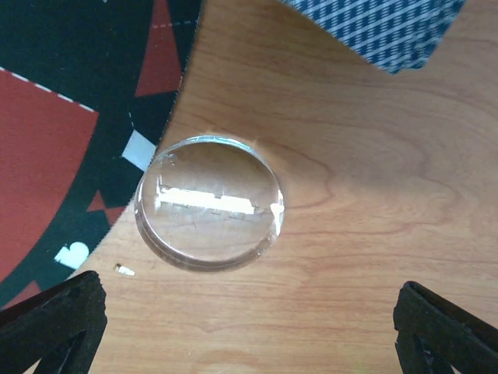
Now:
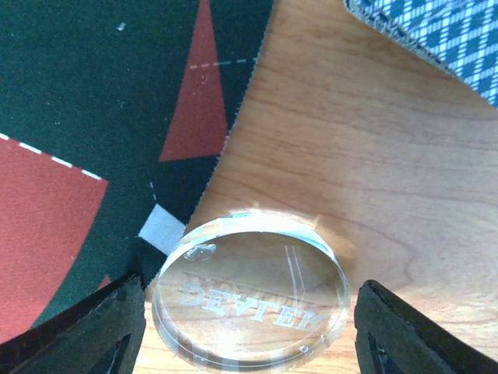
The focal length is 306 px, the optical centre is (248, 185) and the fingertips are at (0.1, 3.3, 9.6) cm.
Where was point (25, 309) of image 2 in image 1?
[37, 219]
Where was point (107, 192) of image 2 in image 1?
[98, 121]
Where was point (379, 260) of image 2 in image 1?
[305, 177]
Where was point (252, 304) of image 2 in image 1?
[211, 210]
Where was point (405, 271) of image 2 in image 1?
[326, 187]
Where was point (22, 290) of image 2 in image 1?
[35, 203]
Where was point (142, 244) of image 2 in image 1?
[125, 162]
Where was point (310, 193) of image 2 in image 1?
[245, 122]
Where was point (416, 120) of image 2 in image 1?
[316, 65]
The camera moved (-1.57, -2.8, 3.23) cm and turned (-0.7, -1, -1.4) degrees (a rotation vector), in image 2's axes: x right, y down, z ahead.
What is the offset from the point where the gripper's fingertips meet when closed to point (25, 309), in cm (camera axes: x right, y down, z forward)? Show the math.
Same point in image 1: (37, 219)
Lens distortion: small
Without the rotation = (37, 219) rotated by (0.7, 1, 1.4) degrees = (44, 210)
Shift in y = 210 - 309 = -99 px
Pixels from centre = 210 - 185 = 25 px
Depth = (focal length * move down - pixels from centre * move ahead) / shift = (306 * (-2.8) - 25 * 3.23) / (-99) = (-856.8 - 80.75) / (-99) = -937.55 / (-99) = 9.5 cm
Right of the camera = (x - centre x) * depth / focal length = (25 - 248) * 9.5 / 306 = -6.9 cm
Down from the camera = (y - centre y) * depth / focal length = (309 - 185) * 9.5 / 306 = 3.8 cm
Offset = (right, down, depth) - fingertips = (-6.9, 3.8, 9.5) - (0.1, 3.3, 9.6) = (-7.0, 0.5, -0.1) cm
Is that point where the fingertips would close? no
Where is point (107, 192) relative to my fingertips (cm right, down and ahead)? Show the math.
Same point in image 1: (98, 121)
Lens distortion: small
Without the rotation = (98, 121) rotated by (0.7, 1, 1.4) degrees = (106, 114)
Shift in y = 114 - 192 = -78 px
Pixels from centre = 114 - 185 = -71 px
Depth = (focal length * move down - pixels from centre * move ahead) / shift = (306 * (-2.8) - (-71) * 3.23) / (-78) = (-856.8 - (-229.33)) / (-78) = -627.47 / (-78) = 8.0 cm
Right of the camera = (x - centre x) * depth / focal length = (107 - 248) * 8.0 / 306 = -3.7 cm
Down from the camera = (y - centre y) * depth / focal length = (192 - 185) * 8.0 / 306 = 0.2 cm
Offset = (right, down, depth) - fingertips = (-3.7, 0.2, 8.0) - (0.1, 3.3, 9.6) = (-3.8, -3.1, -1.6) cm
Is that point where the fingertips would close? no
